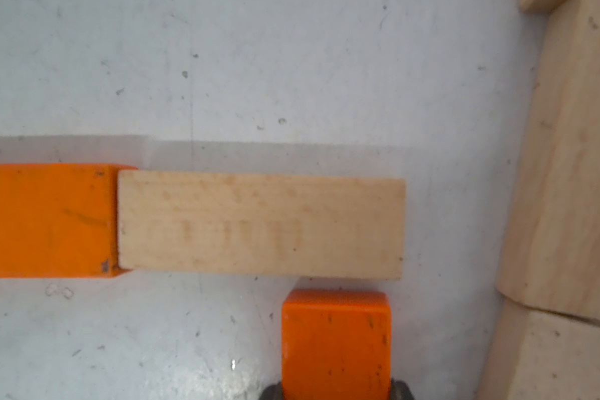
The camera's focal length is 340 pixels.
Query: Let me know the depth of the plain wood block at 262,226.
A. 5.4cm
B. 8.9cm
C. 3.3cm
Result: B.
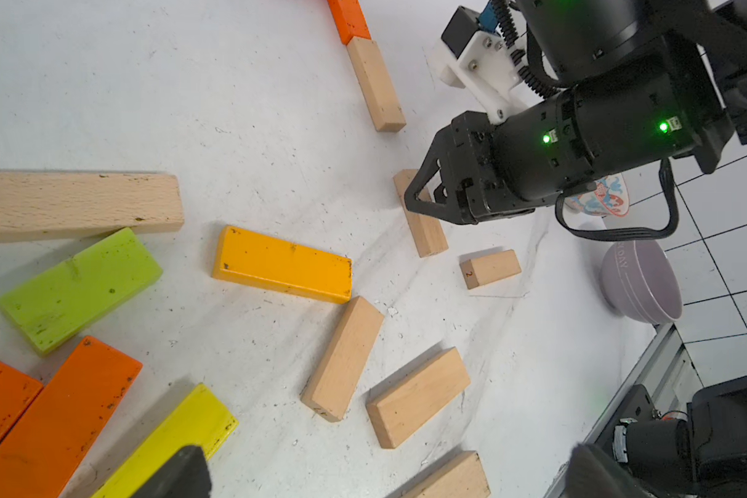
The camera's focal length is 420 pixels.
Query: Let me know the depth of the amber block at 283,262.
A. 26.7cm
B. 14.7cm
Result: A.
